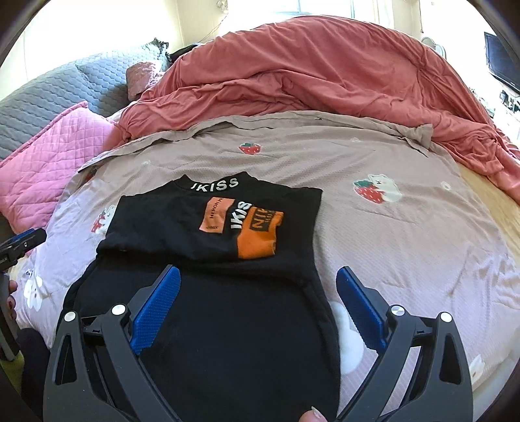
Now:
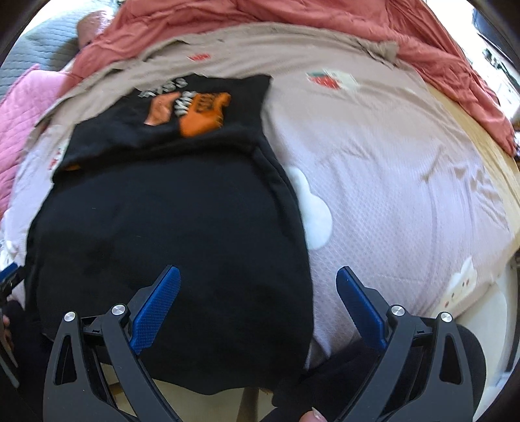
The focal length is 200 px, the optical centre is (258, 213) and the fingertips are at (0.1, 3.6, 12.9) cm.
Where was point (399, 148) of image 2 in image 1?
[431, 266]
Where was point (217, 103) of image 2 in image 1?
[272, 225]
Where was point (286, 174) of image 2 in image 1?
[331, 311]
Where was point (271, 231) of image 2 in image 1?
[314, 363]
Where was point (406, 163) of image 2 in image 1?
[436, 282]
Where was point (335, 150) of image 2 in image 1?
[376, 283]
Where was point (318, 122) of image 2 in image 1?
[363, 249]
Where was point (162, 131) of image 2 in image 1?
[218, 248]
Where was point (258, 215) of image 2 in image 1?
[305, 349]
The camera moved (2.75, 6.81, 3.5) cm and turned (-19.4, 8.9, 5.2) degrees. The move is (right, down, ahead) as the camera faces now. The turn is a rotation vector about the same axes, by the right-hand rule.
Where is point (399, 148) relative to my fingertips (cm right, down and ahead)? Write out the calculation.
Match in image 1: (431, 266)
Lens distortion: too large to triangulate
Depth by eye ~ 21.1 cm
Right of the camera ~ 19.2 cm
Down from the camera ~ -8.9 cm
Offset = (right, down, depth) - fingertips = (19.2, -8.9, 21.1) - (0.1, 3.6, 12.9) = (19.1, -12.5, 8.2) cm
If I closed now, would that point be between the fingertips? no
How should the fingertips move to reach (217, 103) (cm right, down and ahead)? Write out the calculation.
Match in image 1: (272, 225)
Lens distortion: too large to triangulate
Depth by eye ~ 23.4 cm
Right of the camera ~ -5.4 cm
Down from the camera ~ -14.7 cm
Offset = (right, down, depth) - fingertips = (-5.4, -14.7, 23.4) - (0.1, 3.6, 12.9) = (-5.5, -18.3, 10.5) cm
If I closed now, would that point be between the fingertips? no
